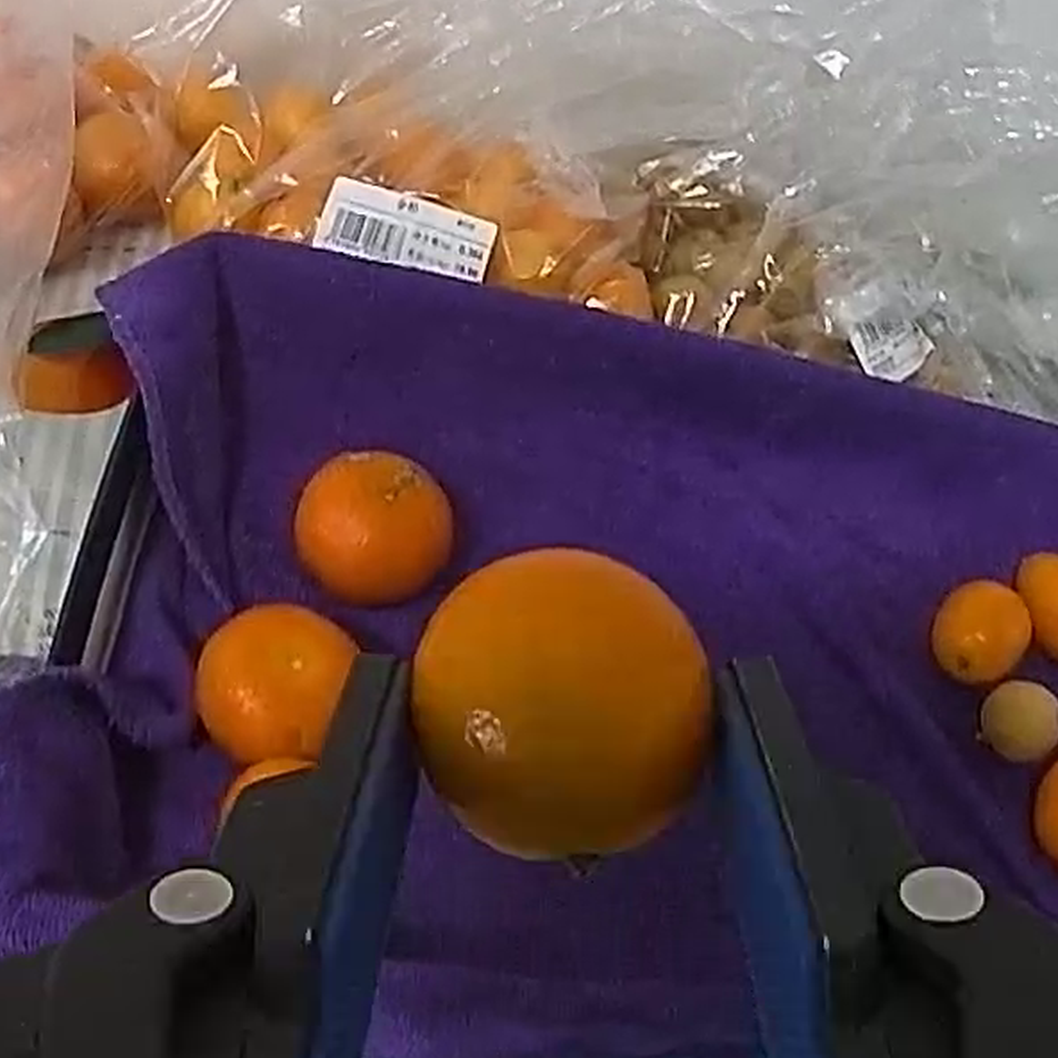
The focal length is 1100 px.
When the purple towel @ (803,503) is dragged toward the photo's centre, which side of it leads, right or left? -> left
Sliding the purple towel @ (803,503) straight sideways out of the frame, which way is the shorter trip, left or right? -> right
